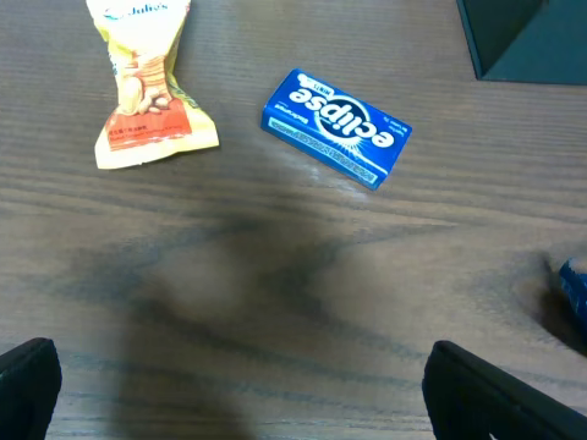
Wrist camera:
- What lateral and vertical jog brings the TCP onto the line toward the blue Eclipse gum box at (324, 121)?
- Correction is 4.7 centimetres to the right and 2.6 centimetres up.
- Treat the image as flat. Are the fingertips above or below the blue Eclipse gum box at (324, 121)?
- The fingertips appear below the blue Eclipse gum box at (324, 121) in the image.
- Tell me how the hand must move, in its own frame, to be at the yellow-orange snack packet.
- Should be 4.2 centimetres to the left, 2.4 centimetres up and 14.0 centimetres forward.
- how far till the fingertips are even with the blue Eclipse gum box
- Approx. 14.6 centimetres.
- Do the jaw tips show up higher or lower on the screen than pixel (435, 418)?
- The jaw tips are higher in the picture.
